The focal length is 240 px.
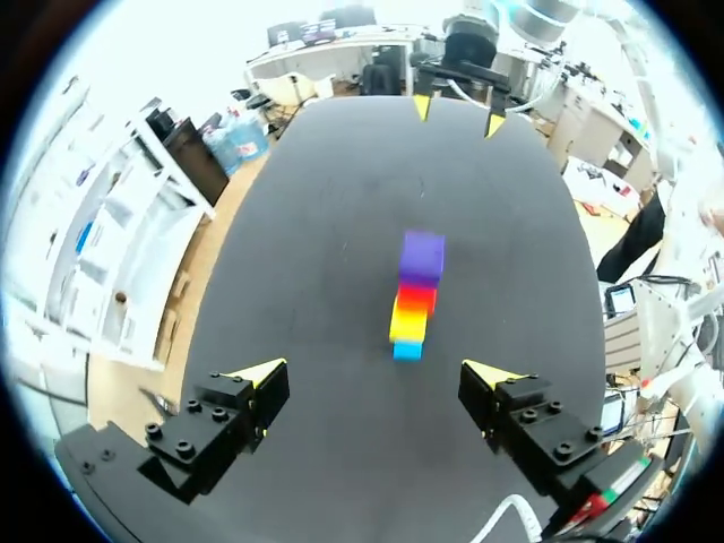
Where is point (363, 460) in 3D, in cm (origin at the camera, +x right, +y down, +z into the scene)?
(-1.1, 22.3, 22.5)

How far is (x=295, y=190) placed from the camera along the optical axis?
1.341 feet

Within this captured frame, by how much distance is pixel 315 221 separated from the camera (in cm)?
37.3

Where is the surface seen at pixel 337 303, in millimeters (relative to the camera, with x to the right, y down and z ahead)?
(-47, 36, 312)

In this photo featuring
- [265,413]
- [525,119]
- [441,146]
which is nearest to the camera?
[265,413]

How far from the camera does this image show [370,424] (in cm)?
24.5

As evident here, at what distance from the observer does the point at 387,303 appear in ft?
1.007

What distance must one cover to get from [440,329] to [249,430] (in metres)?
0.258

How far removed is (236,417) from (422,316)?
0.173m

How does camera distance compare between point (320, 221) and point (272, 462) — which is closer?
point (272, 462)

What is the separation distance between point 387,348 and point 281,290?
17.1 cm

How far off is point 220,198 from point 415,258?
6.308 feet

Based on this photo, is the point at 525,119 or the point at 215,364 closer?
the point at 215,364

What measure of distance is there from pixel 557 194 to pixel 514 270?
0.812 ft

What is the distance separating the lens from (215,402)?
0.061 meters

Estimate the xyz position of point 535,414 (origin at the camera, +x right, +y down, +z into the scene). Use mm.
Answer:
(50, 43, 51)

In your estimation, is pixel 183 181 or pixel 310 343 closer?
pixel 310 343

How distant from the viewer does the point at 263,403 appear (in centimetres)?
7.8

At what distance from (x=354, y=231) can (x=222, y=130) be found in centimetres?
190.0

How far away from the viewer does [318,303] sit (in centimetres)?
31.4

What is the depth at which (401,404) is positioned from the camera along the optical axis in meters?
0.253

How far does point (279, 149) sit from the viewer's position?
47.9cm

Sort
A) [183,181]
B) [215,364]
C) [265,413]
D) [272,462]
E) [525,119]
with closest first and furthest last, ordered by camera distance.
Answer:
1. [265,413]
2. [272,462]
3. [215,364]
4. [525,119]
5. [183,181]
